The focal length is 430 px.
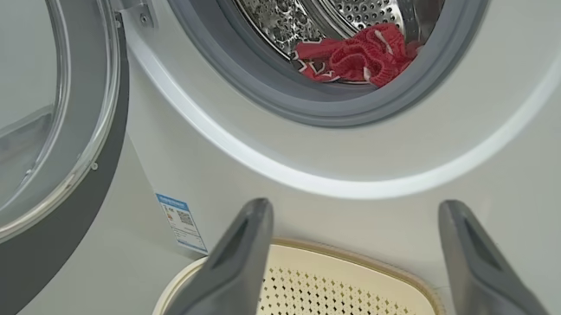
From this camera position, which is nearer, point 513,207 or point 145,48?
point 513,207

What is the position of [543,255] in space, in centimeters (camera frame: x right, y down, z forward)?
(21.7, 8.2, 32.8)

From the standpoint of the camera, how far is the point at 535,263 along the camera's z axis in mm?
336

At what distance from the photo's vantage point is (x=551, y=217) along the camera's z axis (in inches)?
12.04

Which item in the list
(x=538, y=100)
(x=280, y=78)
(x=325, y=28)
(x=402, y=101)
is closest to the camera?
(x=538, y=100)

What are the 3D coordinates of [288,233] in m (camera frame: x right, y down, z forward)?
(0.009, 0.086, 0.487)

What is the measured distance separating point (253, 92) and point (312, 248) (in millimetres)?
179

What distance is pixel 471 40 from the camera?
0.286 metres

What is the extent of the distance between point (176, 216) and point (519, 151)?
17.56 inches

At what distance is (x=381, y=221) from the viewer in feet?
1.313

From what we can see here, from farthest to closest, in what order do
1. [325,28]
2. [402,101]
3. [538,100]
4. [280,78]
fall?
[325,28], [280,78], [402,101], [538,100]

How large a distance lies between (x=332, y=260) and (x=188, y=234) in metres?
0.240

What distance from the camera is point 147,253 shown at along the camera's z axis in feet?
2.233

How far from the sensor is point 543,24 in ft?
0.830

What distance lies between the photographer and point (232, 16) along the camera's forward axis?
450mm

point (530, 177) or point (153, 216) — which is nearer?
point (530, 177)

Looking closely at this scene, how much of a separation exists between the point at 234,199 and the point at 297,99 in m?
0.161

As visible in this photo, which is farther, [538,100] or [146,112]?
[146,112]

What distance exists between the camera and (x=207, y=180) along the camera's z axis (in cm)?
51.0

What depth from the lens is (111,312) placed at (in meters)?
0.597

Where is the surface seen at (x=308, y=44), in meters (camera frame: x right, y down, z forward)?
(0.029, -0.116, 0.445)

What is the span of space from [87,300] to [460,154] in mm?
544

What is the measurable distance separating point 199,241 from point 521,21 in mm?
479
